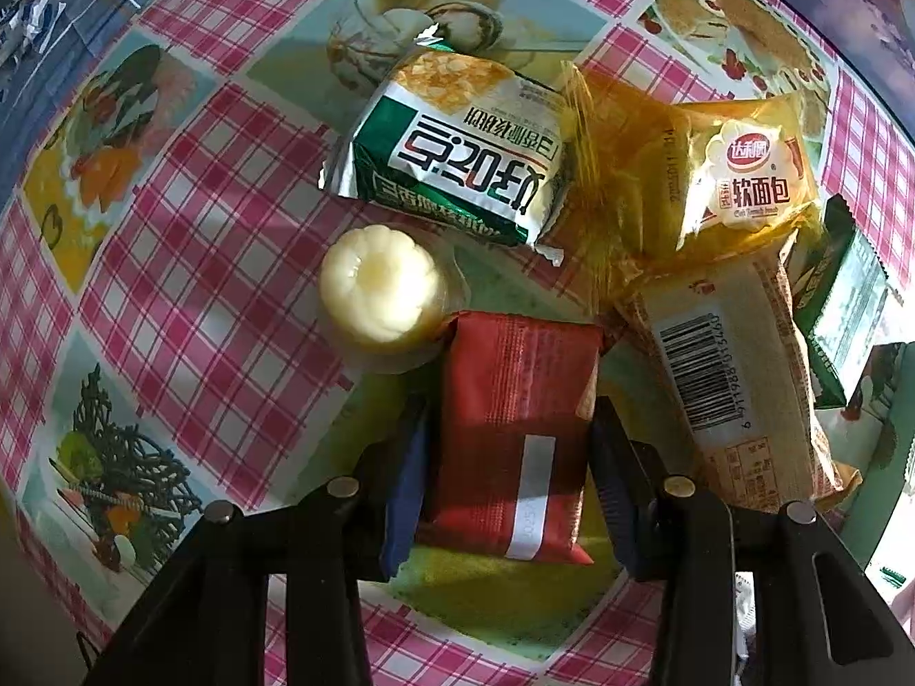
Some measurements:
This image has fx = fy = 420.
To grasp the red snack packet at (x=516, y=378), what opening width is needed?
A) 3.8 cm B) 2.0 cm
A
